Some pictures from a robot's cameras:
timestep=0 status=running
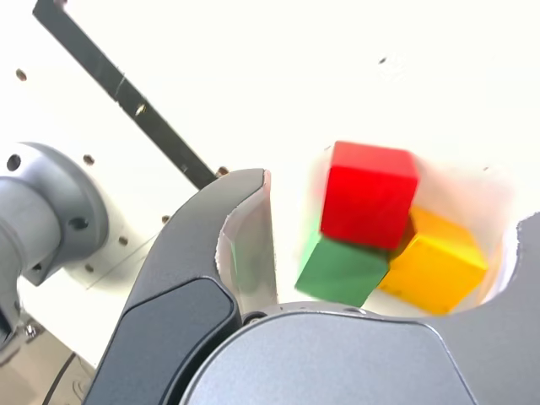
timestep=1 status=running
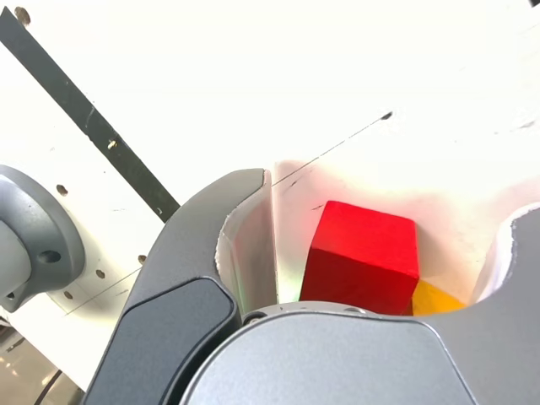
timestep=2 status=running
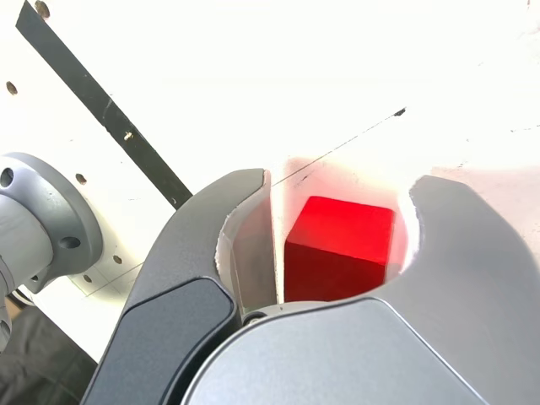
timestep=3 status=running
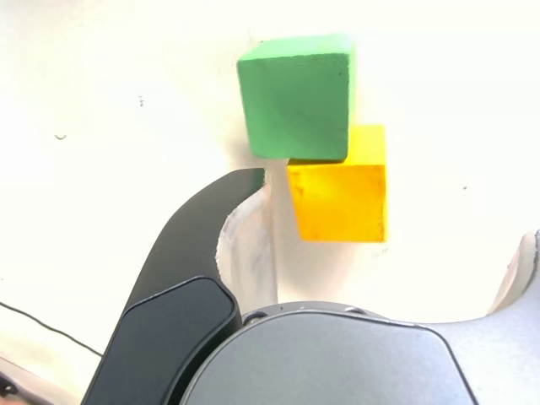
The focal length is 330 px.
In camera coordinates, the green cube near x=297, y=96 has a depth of 0.120 metres.
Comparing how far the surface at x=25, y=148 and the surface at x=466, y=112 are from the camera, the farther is the surface at x=25, y=148.
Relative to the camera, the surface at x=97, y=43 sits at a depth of 0.173 metres.
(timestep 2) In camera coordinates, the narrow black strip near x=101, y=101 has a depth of 0.184 metres.
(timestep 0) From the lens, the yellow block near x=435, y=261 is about 0.166 metres away.
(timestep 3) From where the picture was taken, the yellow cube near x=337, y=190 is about 0.138 metres away.
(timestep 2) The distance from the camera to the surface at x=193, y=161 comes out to 0.181 metres.
